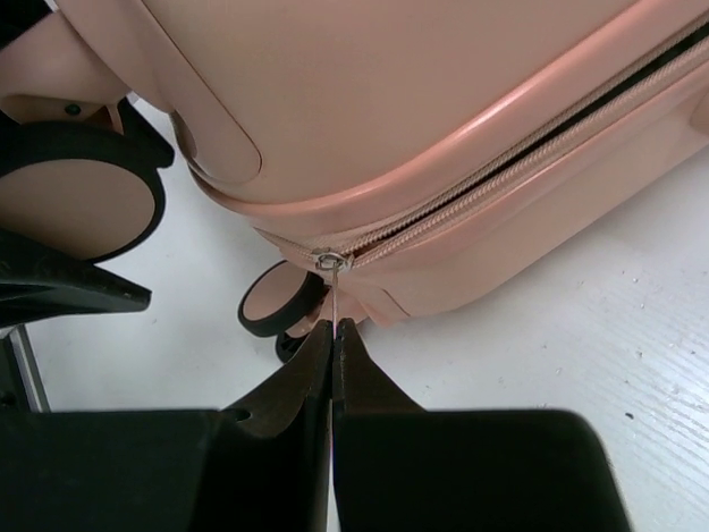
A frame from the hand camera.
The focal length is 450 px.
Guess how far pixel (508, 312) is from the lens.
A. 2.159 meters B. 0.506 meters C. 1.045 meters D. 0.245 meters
D
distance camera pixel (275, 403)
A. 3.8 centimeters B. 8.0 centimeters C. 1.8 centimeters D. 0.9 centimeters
B
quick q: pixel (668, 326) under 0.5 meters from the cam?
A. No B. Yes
B
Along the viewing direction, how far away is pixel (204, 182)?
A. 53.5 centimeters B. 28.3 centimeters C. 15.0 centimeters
C
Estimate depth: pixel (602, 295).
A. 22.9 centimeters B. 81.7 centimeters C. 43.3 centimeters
A
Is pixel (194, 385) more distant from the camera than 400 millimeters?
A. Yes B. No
B
